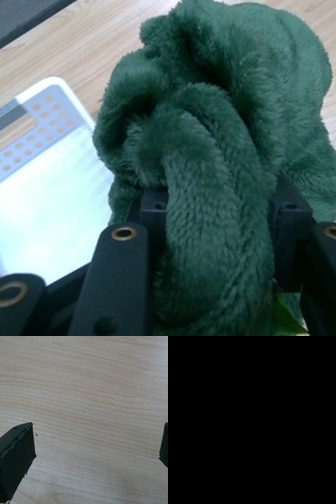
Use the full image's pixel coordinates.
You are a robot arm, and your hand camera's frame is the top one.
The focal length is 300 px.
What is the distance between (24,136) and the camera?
0.322 meters

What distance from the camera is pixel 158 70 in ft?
0.273

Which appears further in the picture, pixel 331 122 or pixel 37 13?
pixel 37 13

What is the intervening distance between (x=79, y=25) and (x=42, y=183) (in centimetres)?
23.0

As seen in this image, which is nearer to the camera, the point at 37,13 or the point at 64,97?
the point at 64,97

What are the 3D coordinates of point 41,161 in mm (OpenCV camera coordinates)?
(-143, -7, 350)

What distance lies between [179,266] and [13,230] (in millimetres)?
313

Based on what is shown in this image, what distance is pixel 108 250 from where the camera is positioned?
6.6cm

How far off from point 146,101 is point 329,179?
0.065 m

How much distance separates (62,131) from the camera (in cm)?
34.6

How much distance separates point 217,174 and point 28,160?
0.330 meters

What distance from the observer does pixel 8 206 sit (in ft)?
1.103

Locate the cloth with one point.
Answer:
(220, 140)

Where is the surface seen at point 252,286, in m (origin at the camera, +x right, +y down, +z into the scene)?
(0.017, 0.024, 0.061)

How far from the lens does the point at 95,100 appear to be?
1.229 ft

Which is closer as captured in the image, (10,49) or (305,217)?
(305,217)

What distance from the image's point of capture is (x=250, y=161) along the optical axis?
67 mm

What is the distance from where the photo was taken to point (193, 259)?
0.063 metres
